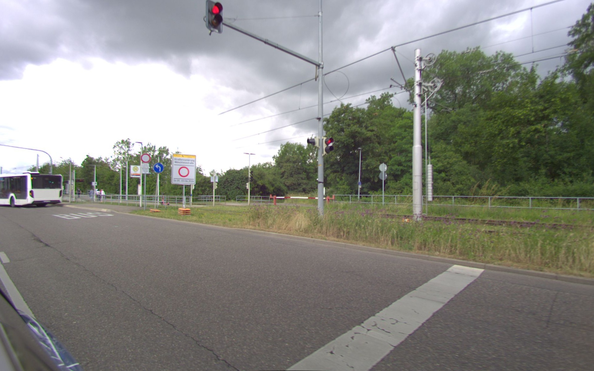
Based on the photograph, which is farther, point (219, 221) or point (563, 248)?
point (219, 221)

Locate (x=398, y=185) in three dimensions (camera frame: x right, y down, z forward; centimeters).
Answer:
(1046, 7, 3035)

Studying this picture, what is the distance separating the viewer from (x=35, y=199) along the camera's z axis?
2595 centimetres

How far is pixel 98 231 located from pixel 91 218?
253 inches

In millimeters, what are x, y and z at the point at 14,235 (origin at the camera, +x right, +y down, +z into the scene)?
(-9032, 1609, 10037)

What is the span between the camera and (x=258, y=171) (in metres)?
50.5

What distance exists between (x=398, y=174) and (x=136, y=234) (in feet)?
85.8

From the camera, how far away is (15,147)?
33.1m

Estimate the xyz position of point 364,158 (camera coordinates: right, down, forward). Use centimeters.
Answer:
(767, -273, 3271)

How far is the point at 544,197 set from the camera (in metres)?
20.7

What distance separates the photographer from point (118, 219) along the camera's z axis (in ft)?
48.1

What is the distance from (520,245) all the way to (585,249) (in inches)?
36.6

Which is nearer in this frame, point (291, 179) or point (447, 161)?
point (447, 161)

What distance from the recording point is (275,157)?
71397 mm

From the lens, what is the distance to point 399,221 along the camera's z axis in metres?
8.73

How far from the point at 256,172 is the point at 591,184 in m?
38.0

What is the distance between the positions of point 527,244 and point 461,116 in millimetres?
35335

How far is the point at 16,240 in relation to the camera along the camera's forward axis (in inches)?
357

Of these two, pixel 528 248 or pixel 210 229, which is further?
pixel 210 229

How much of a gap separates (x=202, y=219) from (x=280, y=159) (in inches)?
2069

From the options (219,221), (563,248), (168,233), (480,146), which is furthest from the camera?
(480,146)

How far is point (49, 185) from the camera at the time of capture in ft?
88.0

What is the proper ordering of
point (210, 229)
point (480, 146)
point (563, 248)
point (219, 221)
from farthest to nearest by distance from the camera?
point (480, 146), point (219, 221), point (210, 229), point (563, 248)
